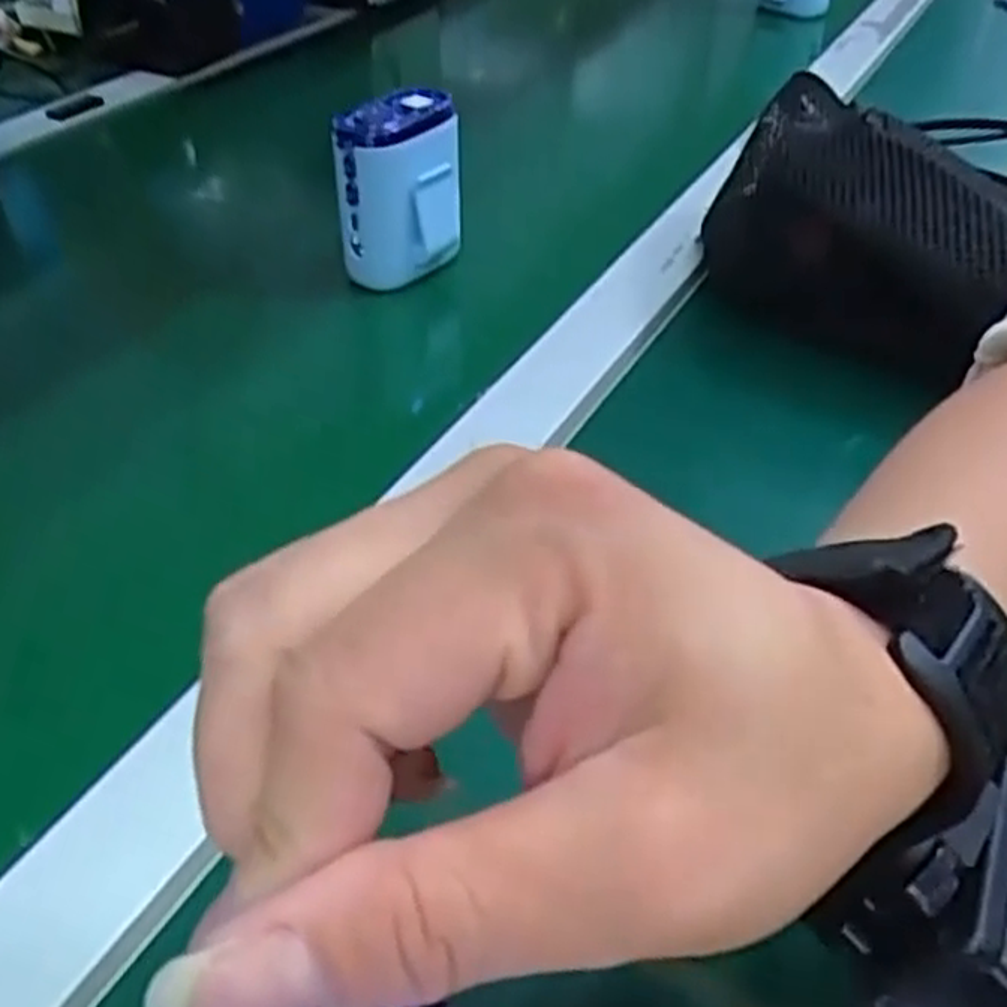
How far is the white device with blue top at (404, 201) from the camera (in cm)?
51.7
